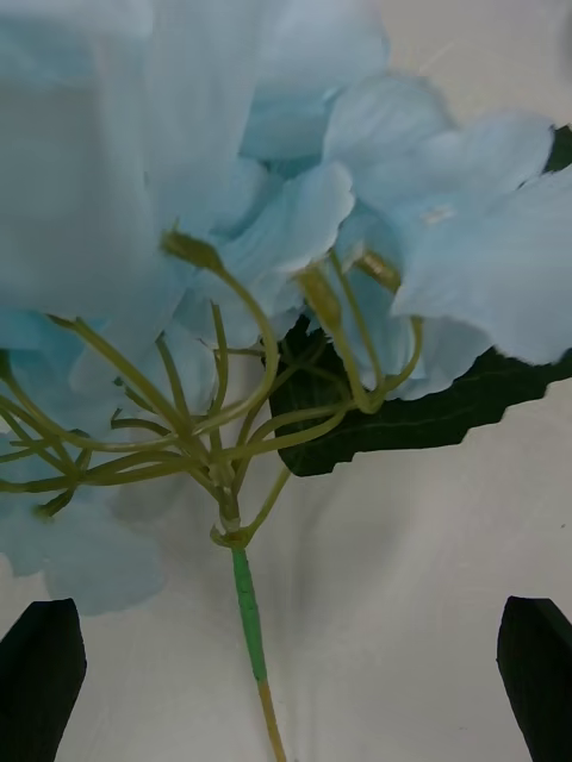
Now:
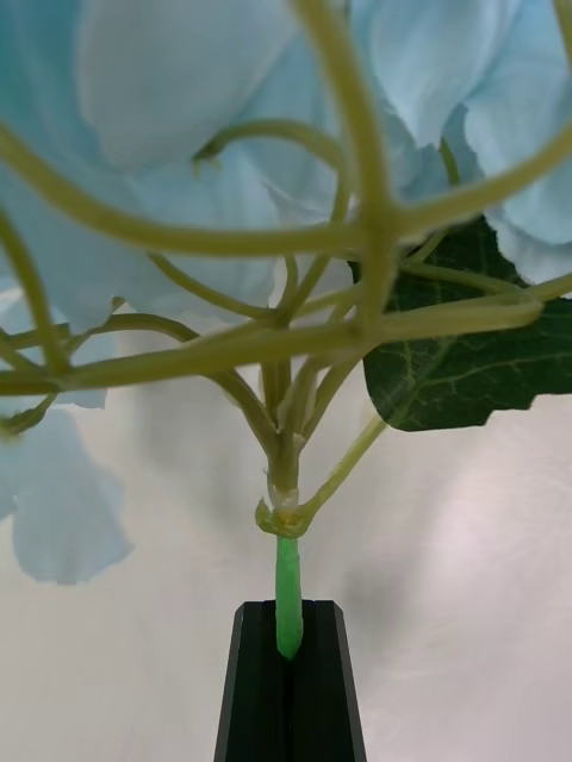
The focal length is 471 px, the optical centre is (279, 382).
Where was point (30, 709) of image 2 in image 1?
out of view
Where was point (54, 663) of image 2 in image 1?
out of view
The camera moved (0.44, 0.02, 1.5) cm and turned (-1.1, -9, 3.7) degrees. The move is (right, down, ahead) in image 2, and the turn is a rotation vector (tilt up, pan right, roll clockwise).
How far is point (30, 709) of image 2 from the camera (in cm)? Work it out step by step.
Same point in image 1: out of view, so can't triangulate
Depth by eye ≈ 16.8 cm
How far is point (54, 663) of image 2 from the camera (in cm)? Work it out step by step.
Same point in image 1: out of view, so can't triangulate
Depth by eye ≈ 16.0 cm
